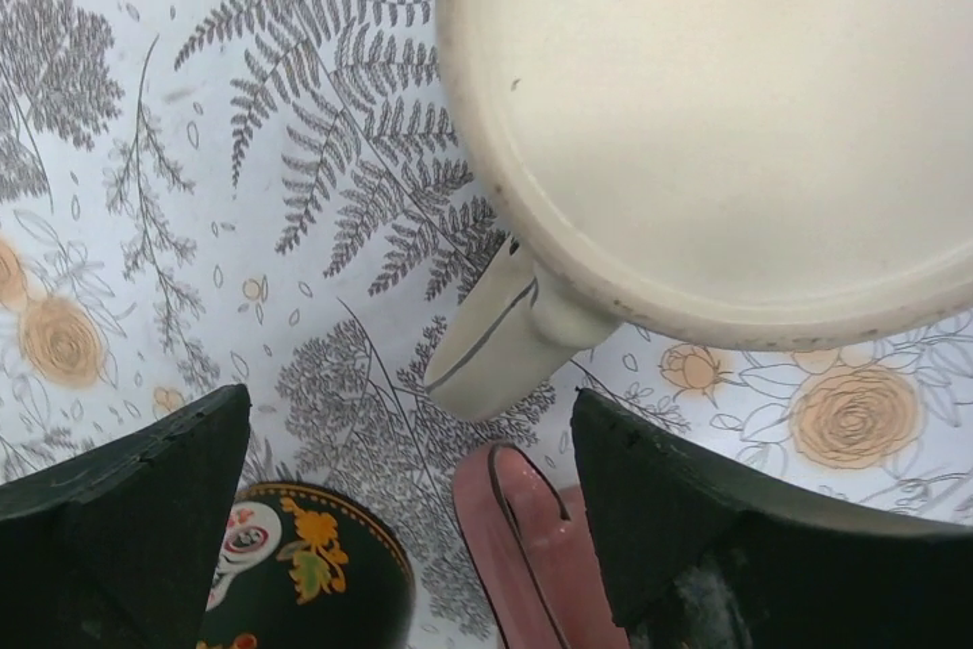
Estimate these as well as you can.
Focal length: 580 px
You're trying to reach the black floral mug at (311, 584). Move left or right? left
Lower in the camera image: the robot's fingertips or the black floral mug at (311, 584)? the black floral mug at (311, 584)
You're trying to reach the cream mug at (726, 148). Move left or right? right
